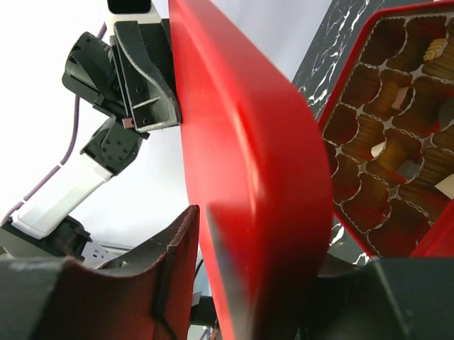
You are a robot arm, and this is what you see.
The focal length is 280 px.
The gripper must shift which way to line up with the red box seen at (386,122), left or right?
Right, no doubt.
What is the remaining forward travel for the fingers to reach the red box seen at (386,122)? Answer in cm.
The red box seen at (386,122): 10.0 cm.
